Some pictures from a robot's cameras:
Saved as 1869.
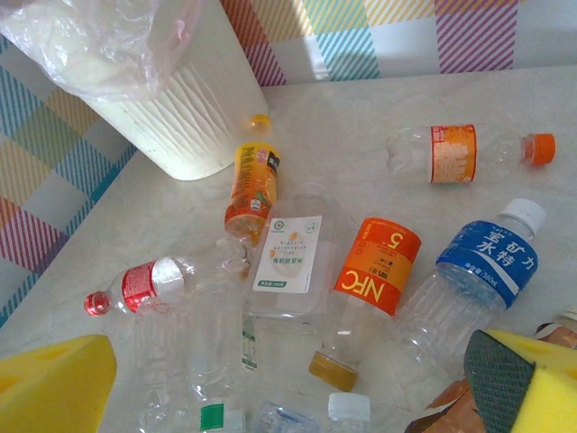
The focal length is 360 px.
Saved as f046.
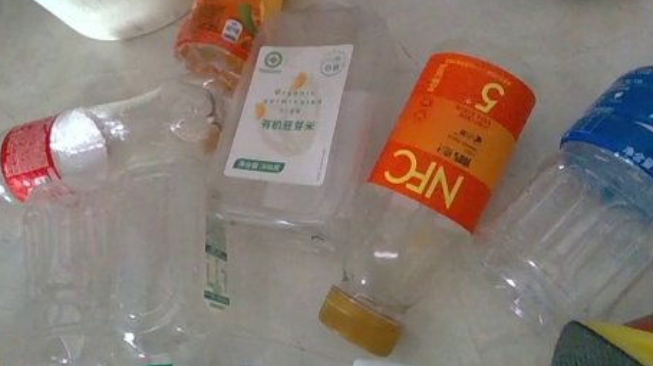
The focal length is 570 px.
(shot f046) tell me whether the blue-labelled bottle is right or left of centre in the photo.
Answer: Right
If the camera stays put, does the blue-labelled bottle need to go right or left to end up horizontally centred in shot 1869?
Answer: Left
